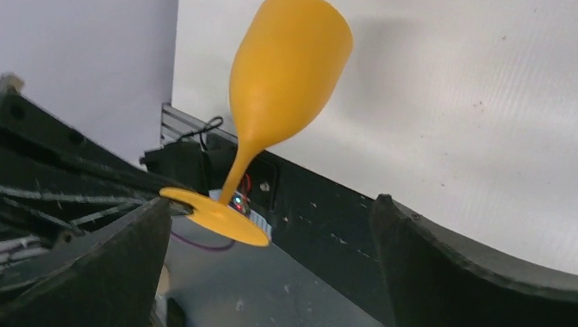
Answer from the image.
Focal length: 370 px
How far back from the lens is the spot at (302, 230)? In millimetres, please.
I'd estimate 497 millimetres.

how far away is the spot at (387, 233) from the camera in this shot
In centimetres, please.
13.2 centimetres.

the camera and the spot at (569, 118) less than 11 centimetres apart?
no

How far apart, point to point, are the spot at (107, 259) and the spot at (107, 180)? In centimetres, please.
Estimated: 14.7 centimetres.

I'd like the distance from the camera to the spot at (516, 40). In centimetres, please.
I'd estimate 29.5 centimetres.

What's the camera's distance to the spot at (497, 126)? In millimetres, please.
310 millimetres.

